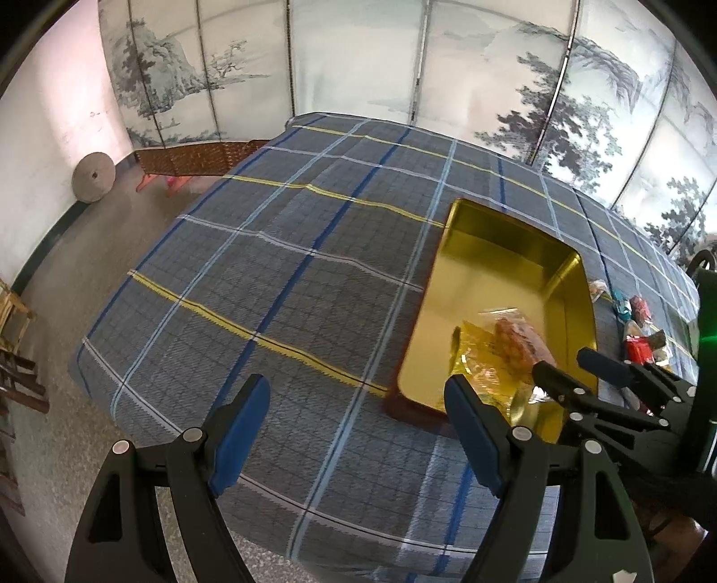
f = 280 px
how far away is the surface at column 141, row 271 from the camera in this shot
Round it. roughly 0.26 meters
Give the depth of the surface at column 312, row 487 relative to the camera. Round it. roughly 0.16 meters
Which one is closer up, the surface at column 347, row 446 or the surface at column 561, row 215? the surface at column 347, row 446
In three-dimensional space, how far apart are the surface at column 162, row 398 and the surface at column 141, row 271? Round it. roughly 0.17 meters
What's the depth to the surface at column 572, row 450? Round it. roughly 0.06 meters
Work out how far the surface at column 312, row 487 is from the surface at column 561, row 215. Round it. roughly 0.53 meters
